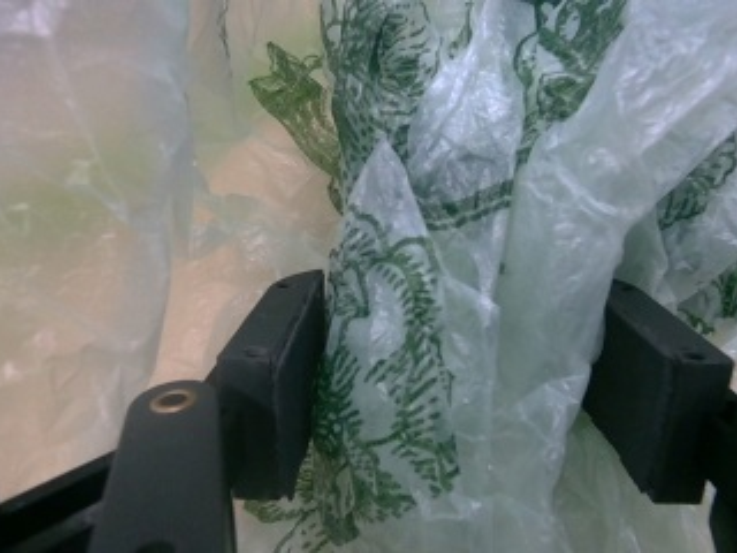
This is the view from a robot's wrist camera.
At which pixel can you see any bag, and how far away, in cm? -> (468, 173), 8 cm
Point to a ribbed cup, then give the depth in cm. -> Not found.
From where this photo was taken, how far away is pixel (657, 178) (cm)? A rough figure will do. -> 7 cm.
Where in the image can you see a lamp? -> Not in frame.
